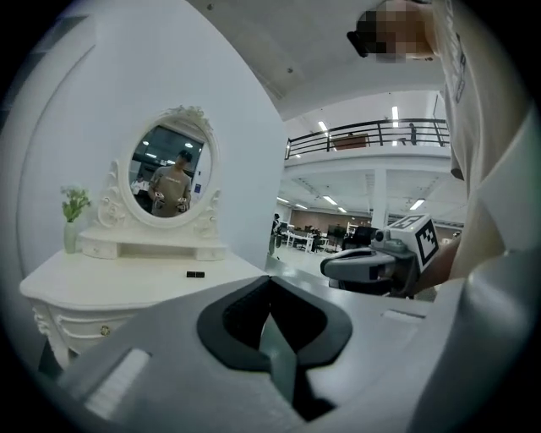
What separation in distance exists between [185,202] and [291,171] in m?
3.548

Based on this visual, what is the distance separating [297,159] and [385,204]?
8.400ft

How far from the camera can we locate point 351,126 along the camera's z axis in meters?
2.665

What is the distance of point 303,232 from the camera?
5132mm

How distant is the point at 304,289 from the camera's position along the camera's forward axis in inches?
2.95

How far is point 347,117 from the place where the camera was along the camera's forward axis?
2.976 m

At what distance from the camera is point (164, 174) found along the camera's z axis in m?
0.577

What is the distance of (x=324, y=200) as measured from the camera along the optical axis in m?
4.808

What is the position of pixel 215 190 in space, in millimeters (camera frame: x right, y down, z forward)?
(-347, -148, 766)

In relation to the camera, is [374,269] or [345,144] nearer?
[374,269]

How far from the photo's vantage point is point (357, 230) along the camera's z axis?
47.19 inches

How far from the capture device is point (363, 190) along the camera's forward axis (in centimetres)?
354.4

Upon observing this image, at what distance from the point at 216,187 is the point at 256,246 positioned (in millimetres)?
625

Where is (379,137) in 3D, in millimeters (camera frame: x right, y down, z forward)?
(2458, -1723, 2077)

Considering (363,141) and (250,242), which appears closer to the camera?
(250,242)

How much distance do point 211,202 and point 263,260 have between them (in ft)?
2.511

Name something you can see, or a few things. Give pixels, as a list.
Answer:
- oval mirror (171,171)

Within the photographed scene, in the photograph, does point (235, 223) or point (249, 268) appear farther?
point (235, 223)
